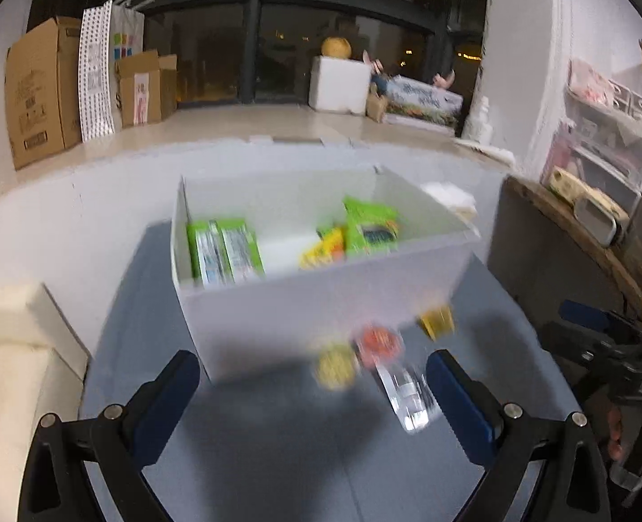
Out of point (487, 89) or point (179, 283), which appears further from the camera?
point (487, 89)

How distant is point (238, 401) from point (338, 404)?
0.09m

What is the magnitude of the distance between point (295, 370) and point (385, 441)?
0.351 ft

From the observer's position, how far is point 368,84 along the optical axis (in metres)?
0.72

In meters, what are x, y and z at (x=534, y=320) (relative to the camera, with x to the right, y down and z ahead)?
(1.092, 0.289, 1.072)

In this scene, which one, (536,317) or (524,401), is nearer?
(524,401)

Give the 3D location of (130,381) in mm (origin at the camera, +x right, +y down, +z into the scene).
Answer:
(-183, 114, 200)

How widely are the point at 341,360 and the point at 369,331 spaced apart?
0.04m

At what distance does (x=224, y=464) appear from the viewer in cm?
16.3

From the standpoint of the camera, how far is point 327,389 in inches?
9.11

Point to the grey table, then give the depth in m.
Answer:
(275,455), 0.177 m

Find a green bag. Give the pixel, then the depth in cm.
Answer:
(372,228), 34.3 cm

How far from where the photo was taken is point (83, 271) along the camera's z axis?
1.470 ft

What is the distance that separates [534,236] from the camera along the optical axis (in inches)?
31.87

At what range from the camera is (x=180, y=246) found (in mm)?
208

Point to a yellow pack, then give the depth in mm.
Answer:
[322, 251], 347 mm

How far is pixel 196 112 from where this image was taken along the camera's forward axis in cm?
67.9

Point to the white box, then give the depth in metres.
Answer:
(320, 307), 0.212 metres

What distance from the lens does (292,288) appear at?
186mm

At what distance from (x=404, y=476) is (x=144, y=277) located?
0.37 meters
